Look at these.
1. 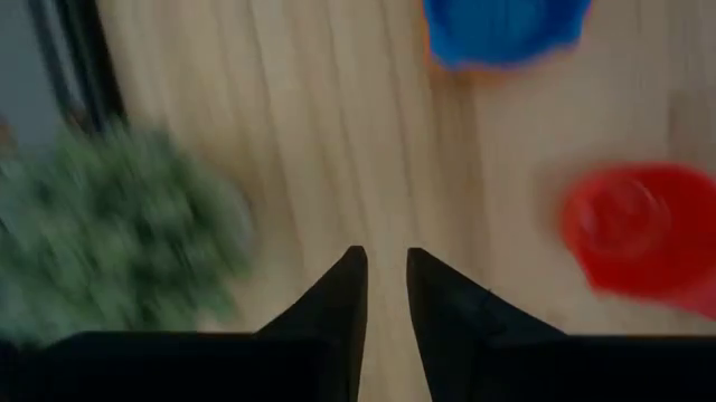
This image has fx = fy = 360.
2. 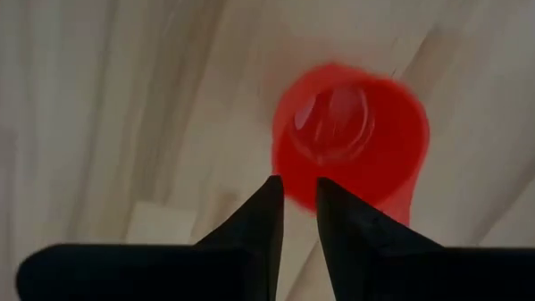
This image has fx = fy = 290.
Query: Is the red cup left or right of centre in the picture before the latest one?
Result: right
